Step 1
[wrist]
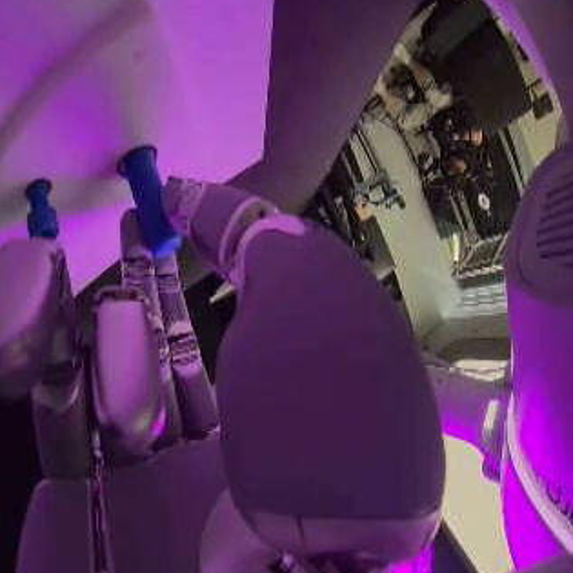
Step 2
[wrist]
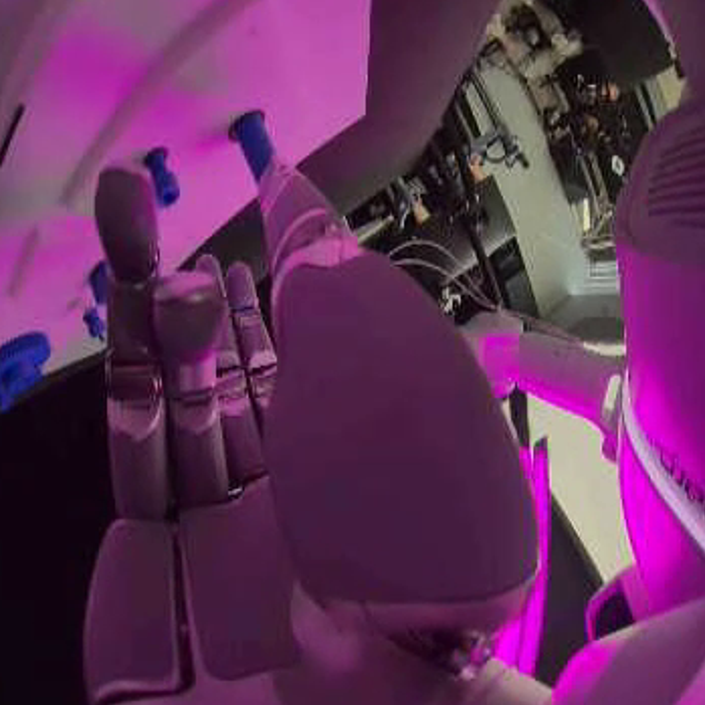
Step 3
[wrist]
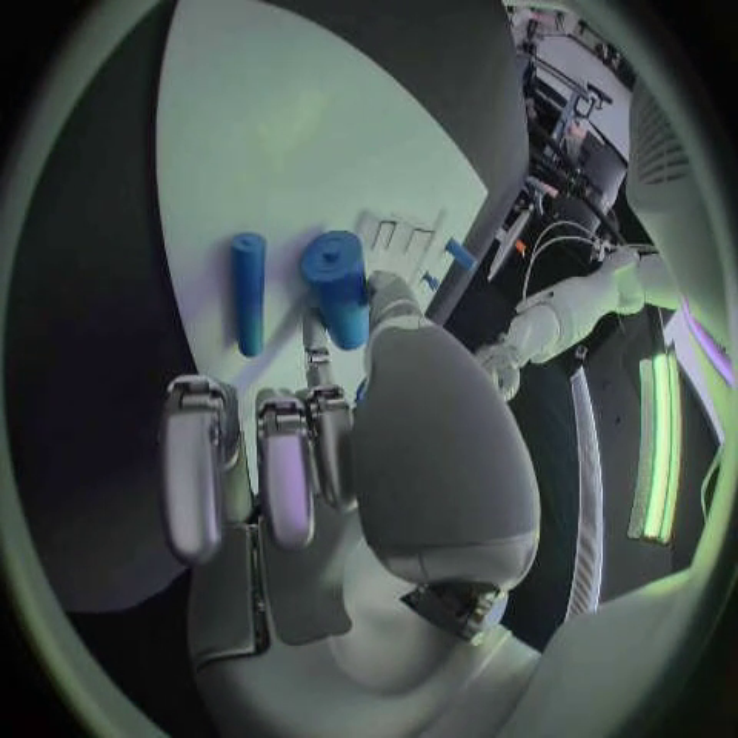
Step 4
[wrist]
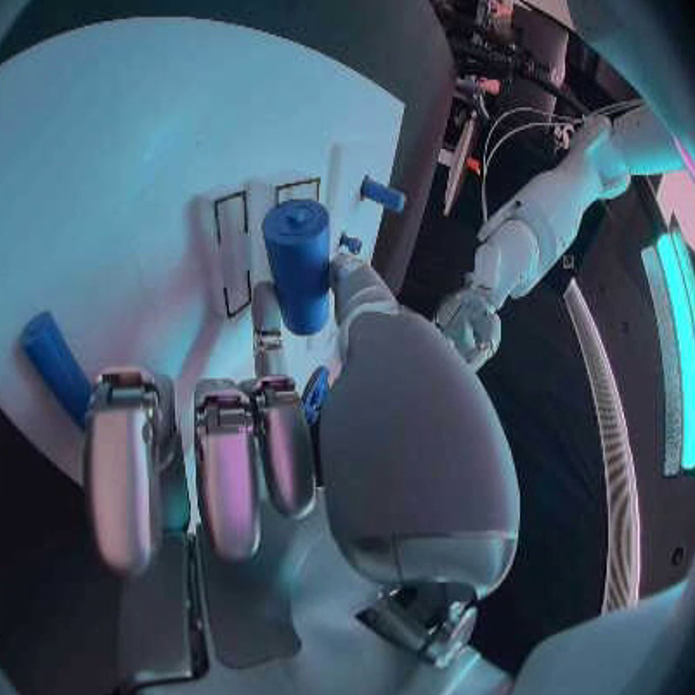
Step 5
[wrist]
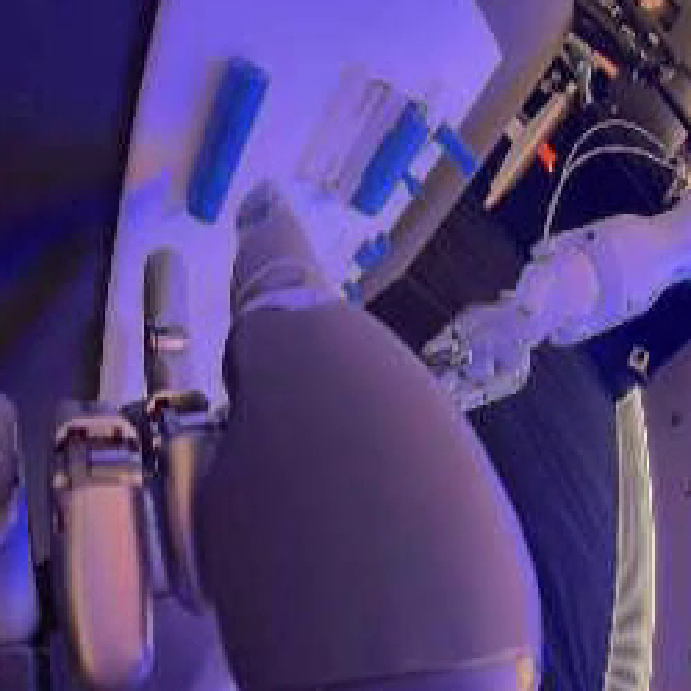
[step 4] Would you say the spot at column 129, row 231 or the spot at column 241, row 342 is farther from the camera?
The spot at column 241, row 342
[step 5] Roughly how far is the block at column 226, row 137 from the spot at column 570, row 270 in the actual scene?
18.0 in
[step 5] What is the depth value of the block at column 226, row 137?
4.5 in
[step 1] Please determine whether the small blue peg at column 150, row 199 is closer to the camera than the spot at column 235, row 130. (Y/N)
Y
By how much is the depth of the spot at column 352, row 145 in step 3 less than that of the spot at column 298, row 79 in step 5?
2.4 in
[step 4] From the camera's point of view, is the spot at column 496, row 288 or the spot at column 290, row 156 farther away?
The spot at column 496, row 288
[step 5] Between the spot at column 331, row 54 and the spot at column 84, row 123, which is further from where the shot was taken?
The spot at column 331, row 54
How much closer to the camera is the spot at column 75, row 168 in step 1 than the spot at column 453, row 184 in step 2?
18.1 in
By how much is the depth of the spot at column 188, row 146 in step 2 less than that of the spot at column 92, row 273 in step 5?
0.8 in
